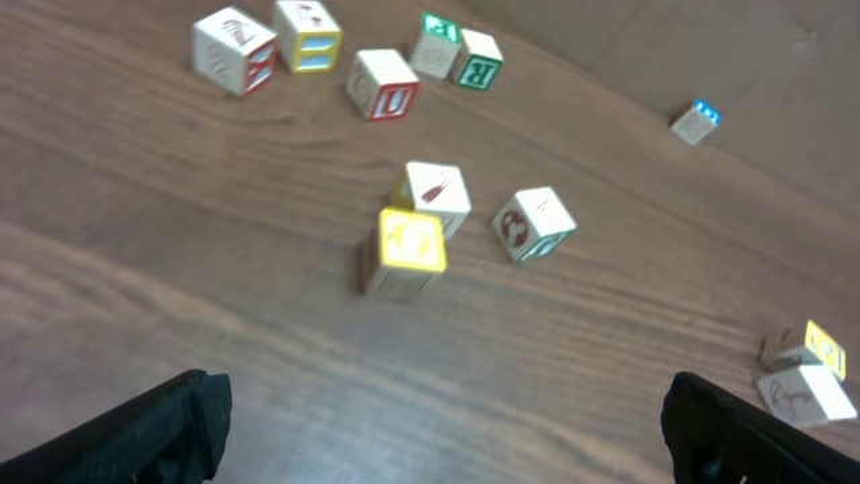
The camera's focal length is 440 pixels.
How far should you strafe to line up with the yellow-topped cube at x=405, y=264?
Left: 11 mm.
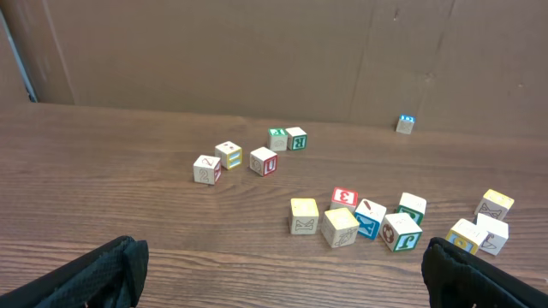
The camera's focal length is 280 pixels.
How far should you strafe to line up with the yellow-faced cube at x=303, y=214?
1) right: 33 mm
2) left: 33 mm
1)
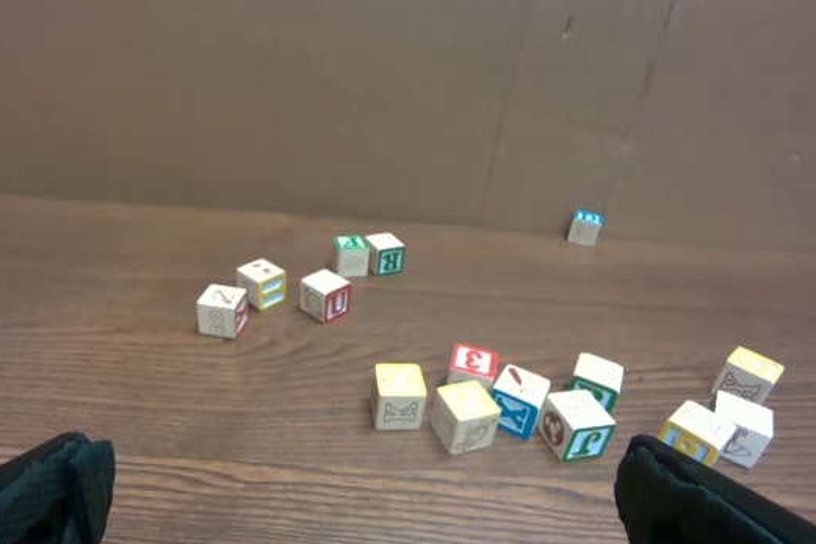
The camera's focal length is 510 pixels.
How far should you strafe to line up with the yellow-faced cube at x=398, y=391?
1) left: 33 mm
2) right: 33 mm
2)
